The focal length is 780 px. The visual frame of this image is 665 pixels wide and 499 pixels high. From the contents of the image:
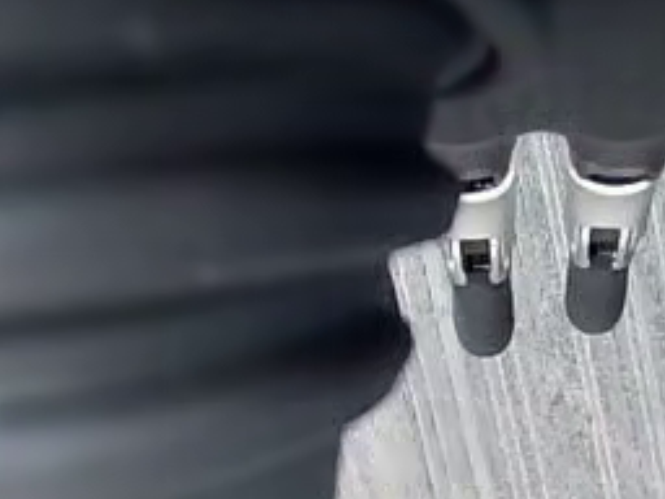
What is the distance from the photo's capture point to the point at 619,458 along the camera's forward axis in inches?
21.98

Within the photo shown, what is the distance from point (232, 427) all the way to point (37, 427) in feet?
0.042

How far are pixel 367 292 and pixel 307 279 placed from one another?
0.039 ft

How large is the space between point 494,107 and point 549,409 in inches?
20.30

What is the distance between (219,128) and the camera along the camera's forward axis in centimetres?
5.9

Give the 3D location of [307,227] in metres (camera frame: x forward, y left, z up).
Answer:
(0.062, 0.002, 0.001)

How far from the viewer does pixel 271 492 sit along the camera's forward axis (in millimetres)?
64

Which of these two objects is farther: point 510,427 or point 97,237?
point 510,427

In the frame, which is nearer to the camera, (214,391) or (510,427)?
(214,391)

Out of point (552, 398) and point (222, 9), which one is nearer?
point (222, 9)

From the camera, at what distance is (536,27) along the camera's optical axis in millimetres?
88

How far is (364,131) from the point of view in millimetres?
66

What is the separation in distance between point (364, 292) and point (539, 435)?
0.553m

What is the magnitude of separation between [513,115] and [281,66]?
5.4 centimetres

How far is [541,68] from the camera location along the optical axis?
9.4 cm

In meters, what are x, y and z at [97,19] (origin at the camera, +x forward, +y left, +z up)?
(0.054, 0.014, 0.013)

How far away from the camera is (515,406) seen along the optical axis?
0.591m

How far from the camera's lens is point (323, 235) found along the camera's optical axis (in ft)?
0.206

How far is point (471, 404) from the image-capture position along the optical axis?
1.997ft

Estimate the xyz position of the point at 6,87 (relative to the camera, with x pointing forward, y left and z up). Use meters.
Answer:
(0.054, 0.019, 0.009)

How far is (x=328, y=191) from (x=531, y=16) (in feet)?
0.124
